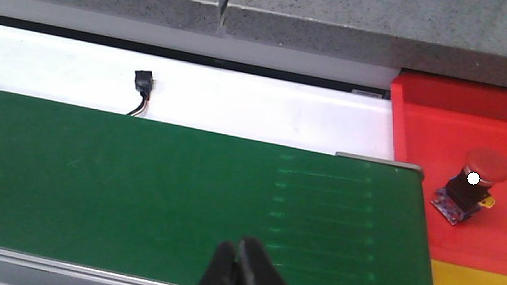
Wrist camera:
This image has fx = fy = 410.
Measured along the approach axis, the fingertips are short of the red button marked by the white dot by 244 mm.
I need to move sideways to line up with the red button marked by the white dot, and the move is 206 mm to the right.
